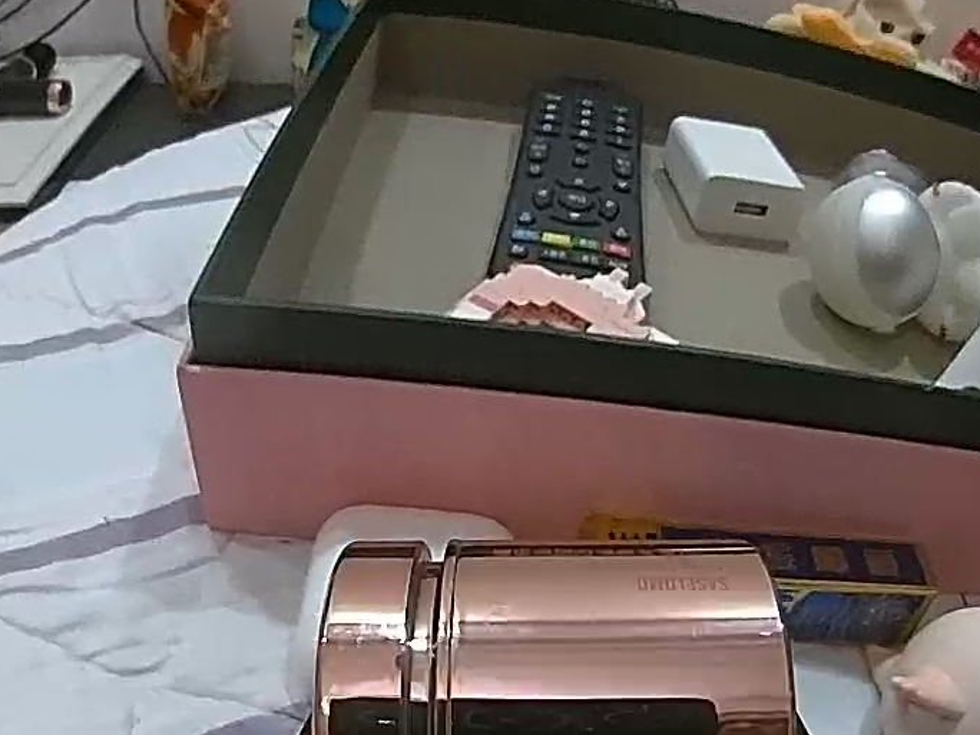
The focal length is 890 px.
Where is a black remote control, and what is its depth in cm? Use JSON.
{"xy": [576, 202], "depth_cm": 26.1}
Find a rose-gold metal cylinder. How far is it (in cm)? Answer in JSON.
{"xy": [520, 719], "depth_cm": 9.5}
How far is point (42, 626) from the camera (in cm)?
15.7
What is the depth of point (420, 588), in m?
0.104
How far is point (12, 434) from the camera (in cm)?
18.8
